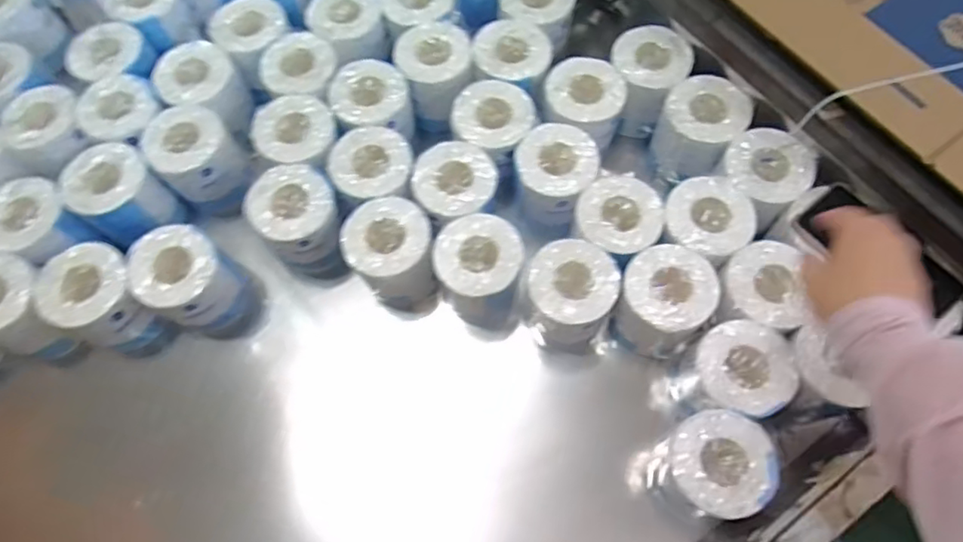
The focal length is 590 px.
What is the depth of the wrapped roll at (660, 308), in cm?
66.8
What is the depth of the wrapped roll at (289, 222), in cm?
74.1
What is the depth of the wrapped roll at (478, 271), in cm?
70.6
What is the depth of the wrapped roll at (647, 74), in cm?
77.3
